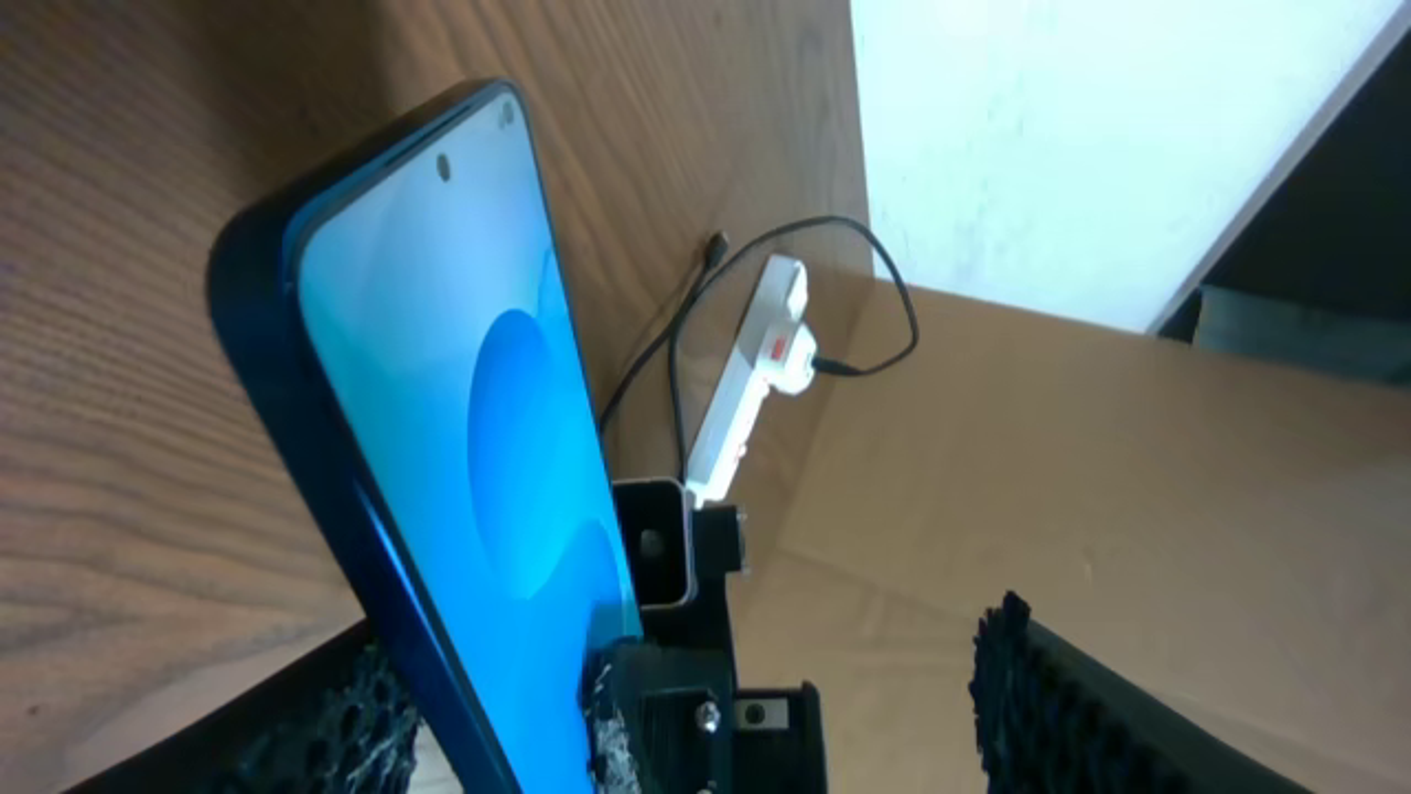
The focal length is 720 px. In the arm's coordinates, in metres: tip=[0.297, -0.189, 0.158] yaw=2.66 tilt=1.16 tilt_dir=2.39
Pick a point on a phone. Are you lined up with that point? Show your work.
Phone: pixel (389, 301)
Spot straight below the gripper: (533, 579)
Error right in the picture ≈ -0.006 m
Error up in the picture ≈ 0.050 m
Picture right, in the arm's axes = (cos(yaw), sin(yaw)) = (cos(2.66), sin(2.66)) = (-0.886, 0.463)
Picture up, in the arm's axes = (-sin(yaw), cos(yaw)) = (-0.463, -0.886)
Move = error right × picture right + error up × picture up = -0.006 × (-0.886, 0.463) + 0.050 × (-0.463, -0.886) = (-0.018, -0.047) m
Goal = tip + move = (0.297, -0.189) + (-0.018, -0.047) = (0.279, -0.236) m
Length of the move = √((-0.018)² + (-0.047)²) = 0.050 m
Lined up (within 0.02 m)? 0.050 ≥ 0.02, so no
